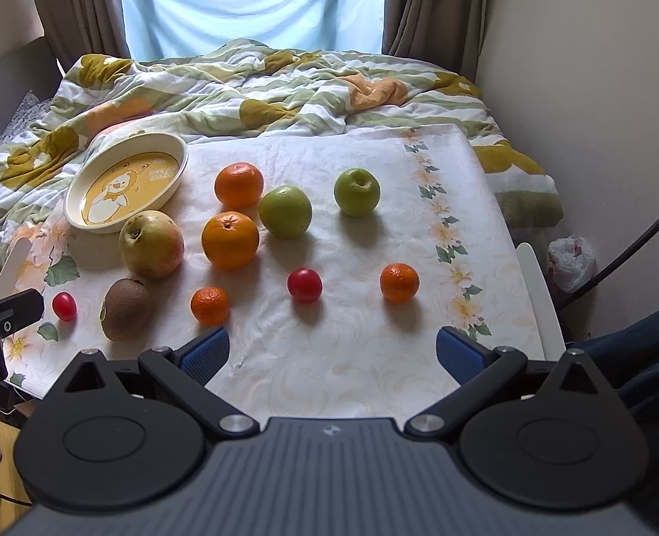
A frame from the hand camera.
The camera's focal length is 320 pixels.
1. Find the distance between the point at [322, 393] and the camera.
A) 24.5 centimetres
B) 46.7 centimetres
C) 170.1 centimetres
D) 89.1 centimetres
A)
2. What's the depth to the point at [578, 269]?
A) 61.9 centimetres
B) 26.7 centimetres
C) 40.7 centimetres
A)
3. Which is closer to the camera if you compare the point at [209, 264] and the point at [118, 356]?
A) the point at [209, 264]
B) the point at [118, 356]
B)
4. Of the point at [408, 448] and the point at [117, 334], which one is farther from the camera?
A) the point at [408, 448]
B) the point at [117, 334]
B)
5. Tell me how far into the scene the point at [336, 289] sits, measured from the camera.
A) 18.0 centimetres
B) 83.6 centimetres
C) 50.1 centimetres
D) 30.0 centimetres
D)
